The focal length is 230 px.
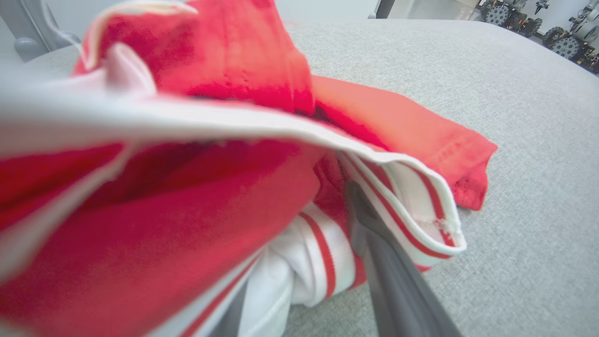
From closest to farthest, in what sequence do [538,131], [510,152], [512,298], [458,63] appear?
[512,298], [510,152], [538,131], [458,63]

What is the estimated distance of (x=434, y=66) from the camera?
28.4cm

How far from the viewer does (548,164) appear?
20.1 centimetres

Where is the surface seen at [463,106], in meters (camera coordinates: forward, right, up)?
(0.231, 0.168, 0.062)

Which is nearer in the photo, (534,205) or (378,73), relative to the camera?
(534,205)

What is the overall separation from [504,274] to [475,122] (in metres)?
0.146

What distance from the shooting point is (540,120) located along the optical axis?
25.1cm

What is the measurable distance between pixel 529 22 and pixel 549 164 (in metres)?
3.107

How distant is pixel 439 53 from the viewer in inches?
12.60

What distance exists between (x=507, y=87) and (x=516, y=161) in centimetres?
15.8

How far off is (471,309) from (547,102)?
339 millimetres

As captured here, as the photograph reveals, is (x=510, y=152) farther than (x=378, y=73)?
No

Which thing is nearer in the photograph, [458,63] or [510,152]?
[510,152]

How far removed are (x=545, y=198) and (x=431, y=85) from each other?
0.145 m

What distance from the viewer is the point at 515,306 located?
118 mm

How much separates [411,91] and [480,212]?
5.30 inches

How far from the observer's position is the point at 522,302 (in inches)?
4.71

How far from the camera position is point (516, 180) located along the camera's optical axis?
0.579ft

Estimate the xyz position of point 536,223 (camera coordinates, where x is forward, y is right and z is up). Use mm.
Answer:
(155, 168, -40)

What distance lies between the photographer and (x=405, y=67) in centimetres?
26.7

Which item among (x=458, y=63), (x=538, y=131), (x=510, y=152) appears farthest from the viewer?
(x=458, y=63)

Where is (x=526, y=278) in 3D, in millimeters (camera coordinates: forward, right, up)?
(129, 135, -66)

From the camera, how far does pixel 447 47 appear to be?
1.139 feet
